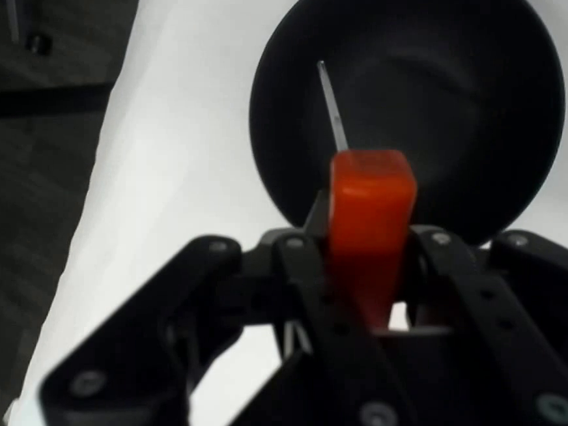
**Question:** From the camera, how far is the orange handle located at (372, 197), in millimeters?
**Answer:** 123mm

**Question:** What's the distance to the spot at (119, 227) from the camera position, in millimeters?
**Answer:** 434mm

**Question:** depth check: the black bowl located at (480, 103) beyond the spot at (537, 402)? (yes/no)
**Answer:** yes

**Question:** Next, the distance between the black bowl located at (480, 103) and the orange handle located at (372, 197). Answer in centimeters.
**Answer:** 22.9cm

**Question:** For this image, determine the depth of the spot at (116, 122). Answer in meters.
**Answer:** 0.422m

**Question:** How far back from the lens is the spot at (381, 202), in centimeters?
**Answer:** 12.3cm

